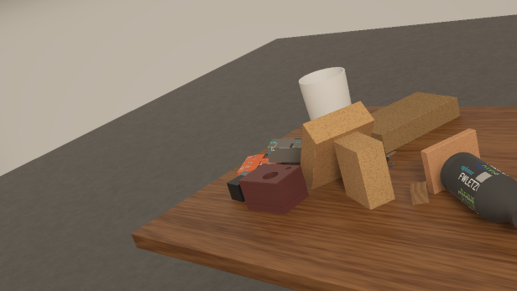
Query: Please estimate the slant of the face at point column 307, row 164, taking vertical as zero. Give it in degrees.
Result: 0°
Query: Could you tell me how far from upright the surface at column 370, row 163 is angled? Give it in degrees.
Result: 0°
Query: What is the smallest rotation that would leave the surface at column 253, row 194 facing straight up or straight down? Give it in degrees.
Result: 90°
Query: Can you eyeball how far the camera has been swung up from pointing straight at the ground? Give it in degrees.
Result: 72°
